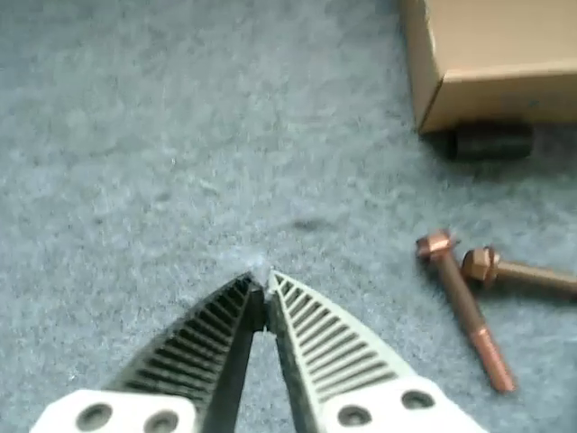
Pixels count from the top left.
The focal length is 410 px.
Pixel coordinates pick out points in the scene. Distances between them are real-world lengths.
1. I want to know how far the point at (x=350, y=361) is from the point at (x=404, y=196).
13.1 cm
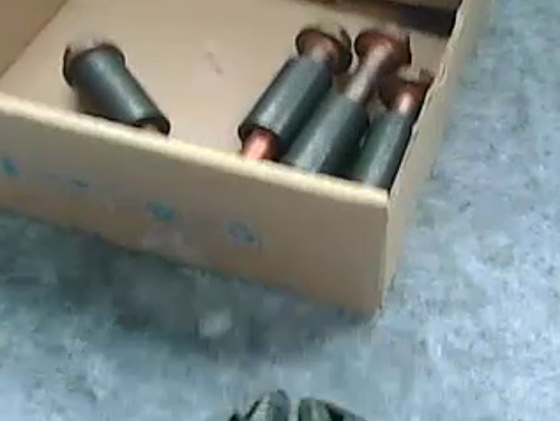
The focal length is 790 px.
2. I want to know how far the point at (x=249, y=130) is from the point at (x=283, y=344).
7.0 cm
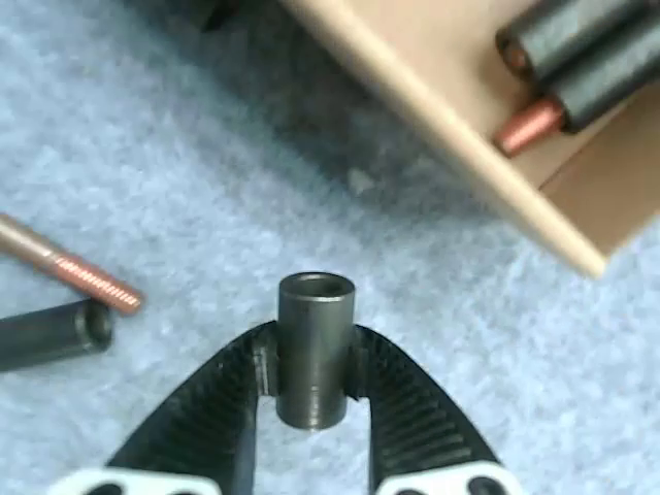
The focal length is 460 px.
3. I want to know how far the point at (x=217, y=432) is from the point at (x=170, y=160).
8.8 cm
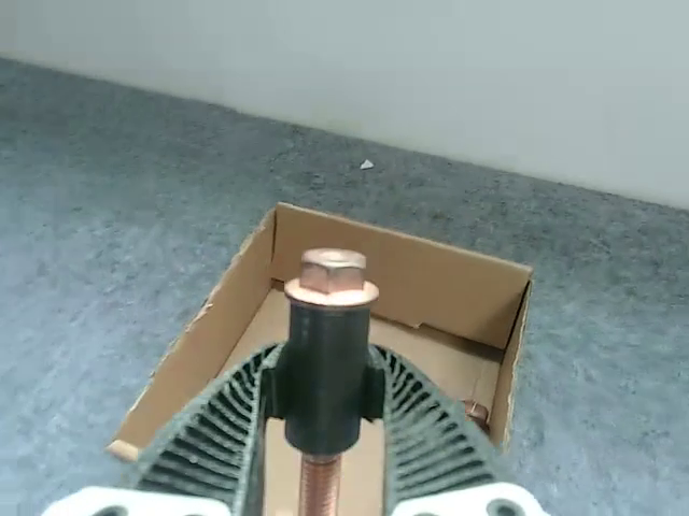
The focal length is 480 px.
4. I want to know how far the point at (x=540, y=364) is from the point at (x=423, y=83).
22.3 cm
